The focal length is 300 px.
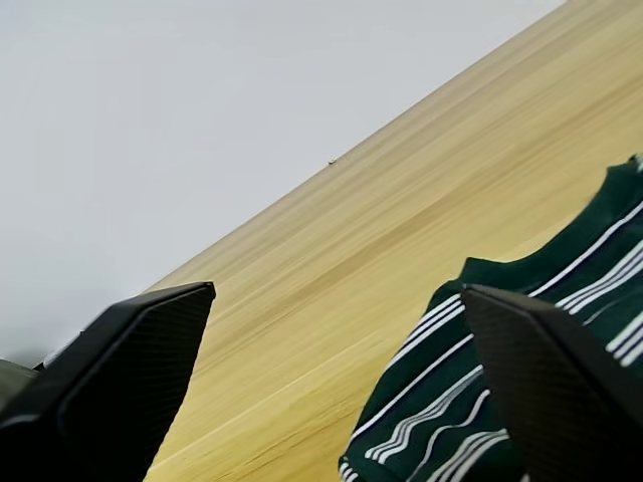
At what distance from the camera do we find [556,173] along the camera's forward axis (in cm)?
26.0

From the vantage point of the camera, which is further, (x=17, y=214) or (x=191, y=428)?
(x=17, y=214)

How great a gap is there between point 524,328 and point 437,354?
0.127m

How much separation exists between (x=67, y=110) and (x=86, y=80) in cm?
7.9

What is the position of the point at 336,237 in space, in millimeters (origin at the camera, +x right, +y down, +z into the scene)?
(14, -31, 402)

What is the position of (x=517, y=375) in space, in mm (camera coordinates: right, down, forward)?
(42, 25, 66)

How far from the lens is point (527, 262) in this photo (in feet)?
0.654

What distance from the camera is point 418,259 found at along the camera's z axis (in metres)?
0.269

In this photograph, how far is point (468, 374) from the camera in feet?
0.526

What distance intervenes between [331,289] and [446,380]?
0.158 metres

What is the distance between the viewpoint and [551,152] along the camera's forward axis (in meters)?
0.289

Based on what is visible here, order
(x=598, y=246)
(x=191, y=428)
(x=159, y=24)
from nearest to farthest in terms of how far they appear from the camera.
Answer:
(x=598, y=246), (x=191, y=428), (x=159, y=24)

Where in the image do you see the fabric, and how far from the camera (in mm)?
(422,403), 162 mm

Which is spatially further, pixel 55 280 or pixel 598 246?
pixel 55 280

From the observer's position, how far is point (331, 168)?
0.743m

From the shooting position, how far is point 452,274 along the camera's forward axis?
0.755ft

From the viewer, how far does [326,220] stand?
0.474 m

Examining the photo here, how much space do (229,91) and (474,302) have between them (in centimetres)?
76.1
